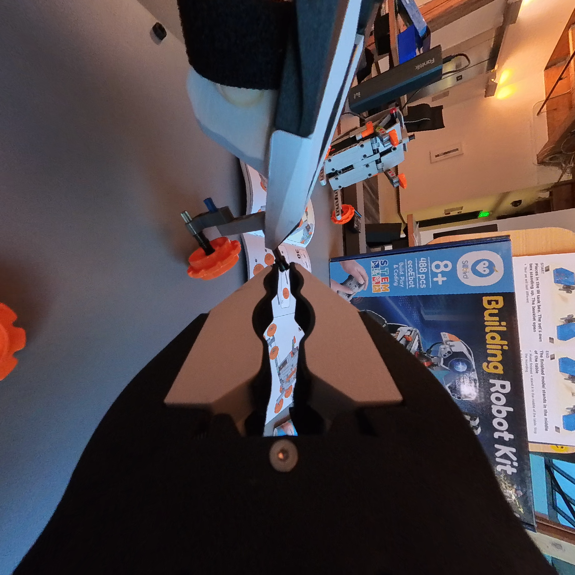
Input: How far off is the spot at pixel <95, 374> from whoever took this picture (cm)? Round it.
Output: about 12 centimetres
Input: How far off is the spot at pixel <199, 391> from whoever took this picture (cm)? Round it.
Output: about 7 centimetres
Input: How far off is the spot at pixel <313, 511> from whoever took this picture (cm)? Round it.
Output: about 4 centimetres
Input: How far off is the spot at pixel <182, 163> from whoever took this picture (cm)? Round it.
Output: about 17 centimetres
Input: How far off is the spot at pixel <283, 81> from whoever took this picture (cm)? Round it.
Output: about 8 centimetres
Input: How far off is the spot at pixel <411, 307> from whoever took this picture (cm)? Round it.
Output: about 33 centimetres
